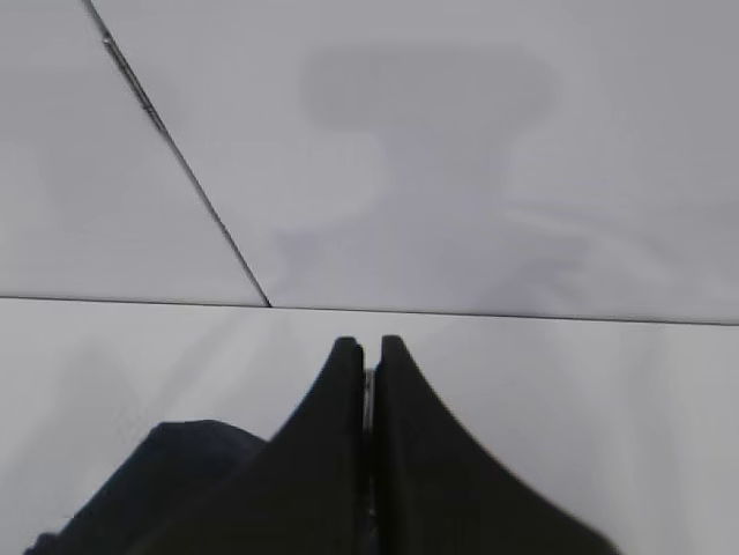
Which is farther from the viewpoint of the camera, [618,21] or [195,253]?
[195,253]

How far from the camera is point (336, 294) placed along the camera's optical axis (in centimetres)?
35.9

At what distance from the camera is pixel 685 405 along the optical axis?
0.32m

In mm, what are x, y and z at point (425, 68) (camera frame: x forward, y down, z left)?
(196, -65, -18)

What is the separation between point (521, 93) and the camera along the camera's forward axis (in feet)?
0.66

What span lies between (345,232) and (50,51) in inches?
5.83

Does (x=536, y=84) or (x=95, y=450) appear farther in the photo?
(x=95, y=450)

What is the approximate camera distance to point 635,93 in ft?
0.64

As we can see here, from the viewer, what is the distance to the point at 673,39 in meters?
0.18

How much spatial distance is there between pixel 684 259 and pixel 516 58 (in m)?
0.16

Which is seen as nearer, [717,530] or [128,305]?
[717,530]

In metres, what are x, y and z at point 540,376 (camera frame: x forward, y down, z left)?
(0.336, 0.070, -0.100)

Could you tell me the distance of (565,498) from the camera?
0.30m

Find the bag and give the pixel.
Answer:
(172,461)

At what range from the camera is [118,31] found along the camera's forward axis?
0.644 ft

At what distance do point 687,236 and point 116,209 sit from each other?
282 millimetres

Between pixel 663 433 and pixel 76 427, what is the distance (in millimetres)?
345

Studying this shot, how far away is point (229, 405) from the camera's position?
1.156 ft
